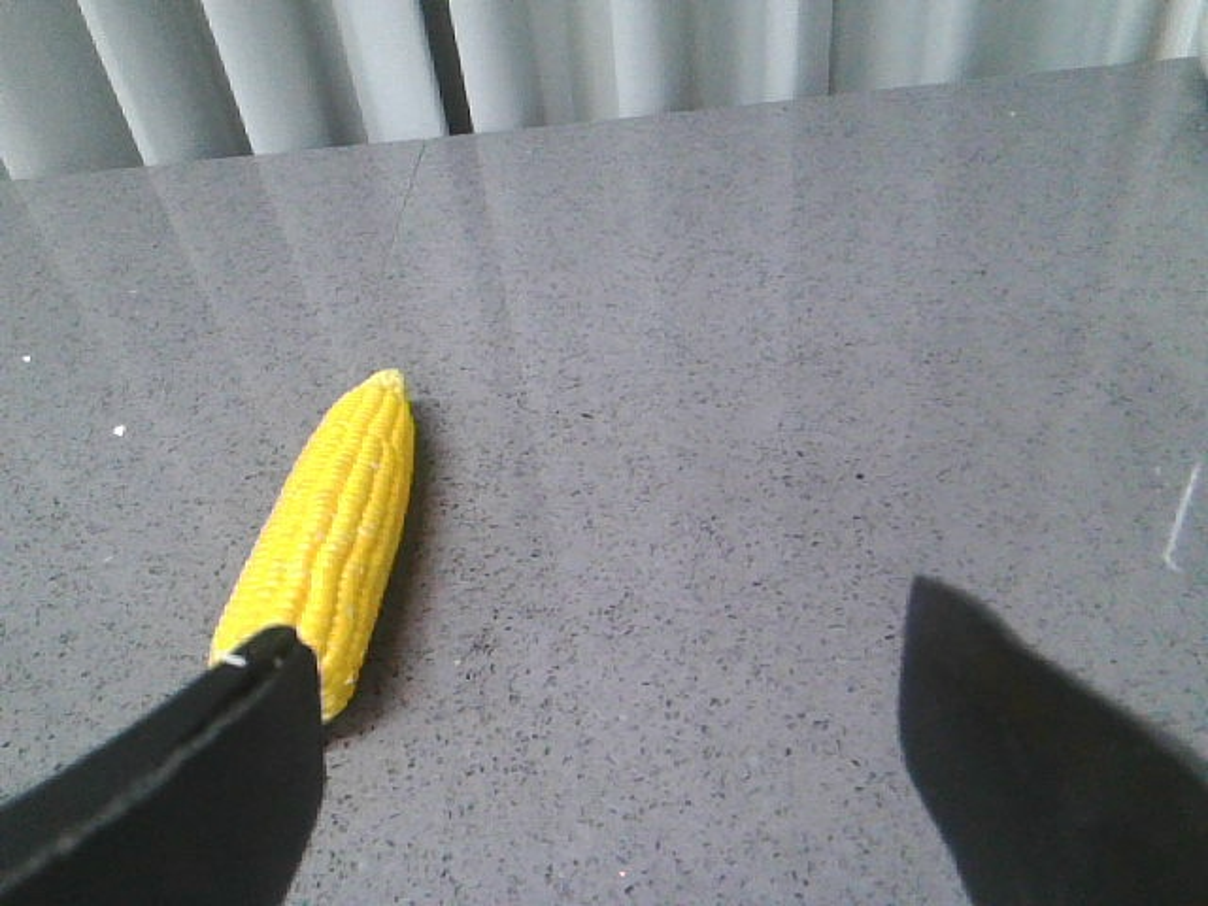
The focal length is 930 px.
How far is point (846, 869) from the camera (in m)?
0.266
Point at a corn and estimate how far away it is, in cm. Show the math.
Position in the image: (316, 570)
Edges: (274, 506), (390, 559)
Apparent size = sqrt((390 - 274)^2 + (559 - 506)^2) = 128 px
Real size: about 4.6 cm
Distance = focal length * real size / apparent size = 930 * 4.6 / 128 = 33.4 cm
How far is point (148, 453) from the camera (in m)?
0.444
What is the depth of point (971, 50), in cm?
70.0
